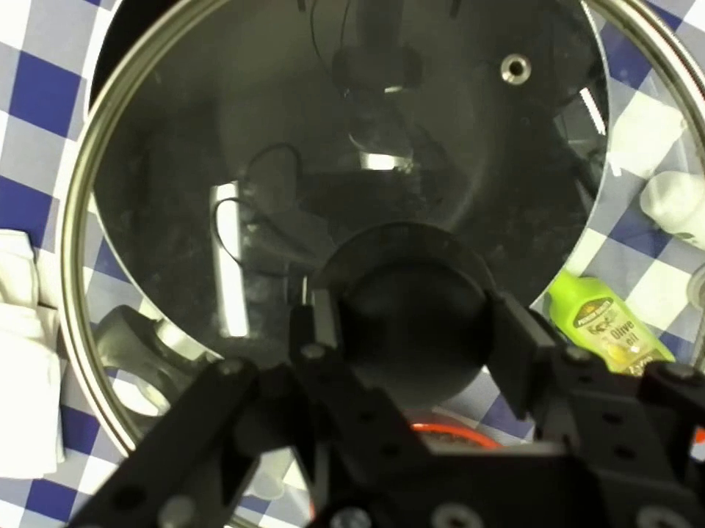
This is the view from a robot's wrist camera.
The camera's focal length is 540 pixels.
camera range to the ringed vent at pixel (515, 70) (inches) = 7.5
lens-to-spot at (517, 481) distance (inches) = 3.6
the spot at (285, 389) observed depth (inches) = 4.7
